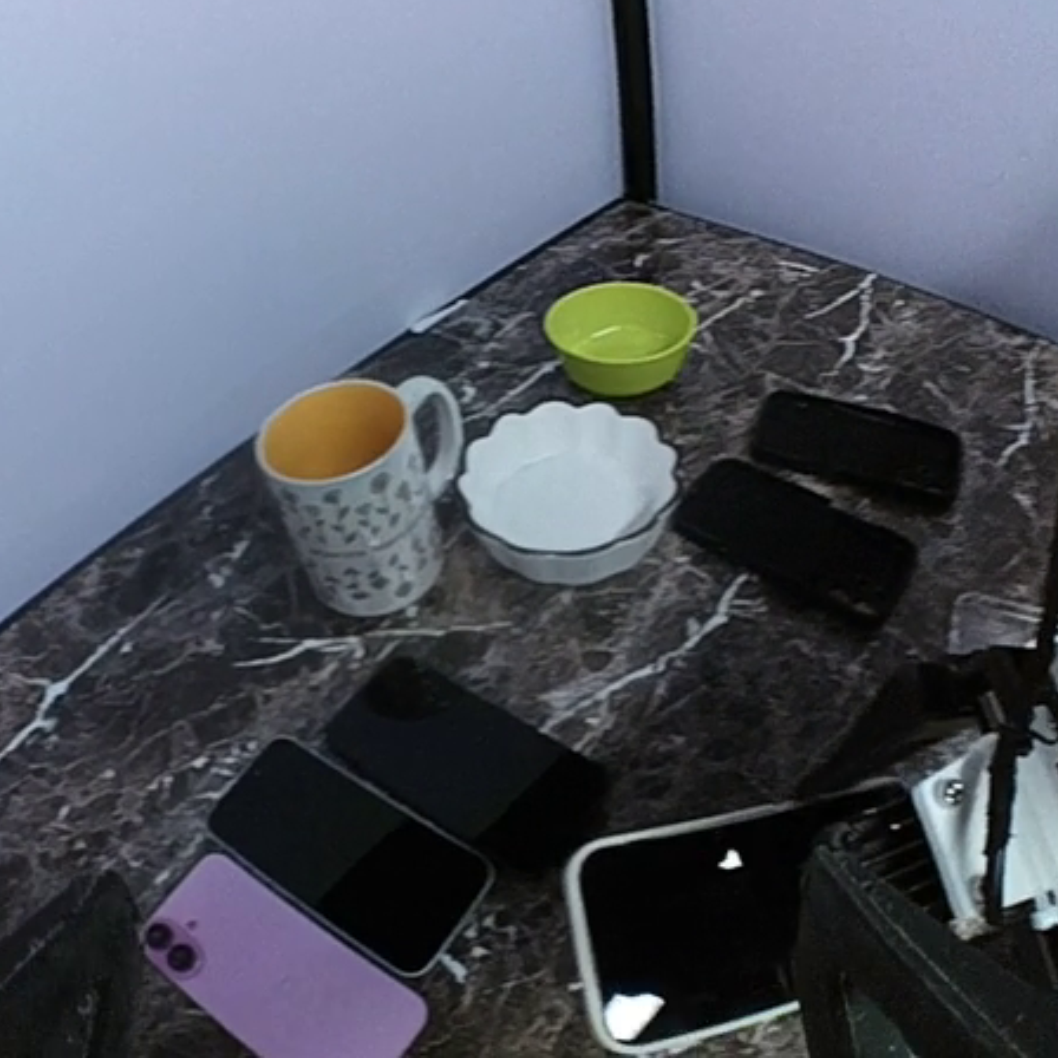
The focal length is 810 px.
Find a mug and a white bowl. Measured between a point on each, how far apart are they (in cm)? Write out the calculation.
Mug: at (353, 480), depth ~ 40.8 cm
White bowl: at (567, 490), depth ~ 52.9 cm
Gap across the image ~ 12.6 cm
Depth gap = 52.9 - 40.8 = 12.1 cm
Distance = sqrt(gap across the image**2 + depth gap**2) = sqrt(12.6**2 + 12.1**2) = 17.5 cm
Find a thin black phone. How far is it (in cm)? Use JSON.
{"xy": [419, 738], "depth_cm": 41.7}
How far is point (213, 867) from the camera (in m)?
0.38
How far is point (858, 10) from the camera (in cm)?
60.3
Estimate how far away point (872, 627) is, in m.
0.42
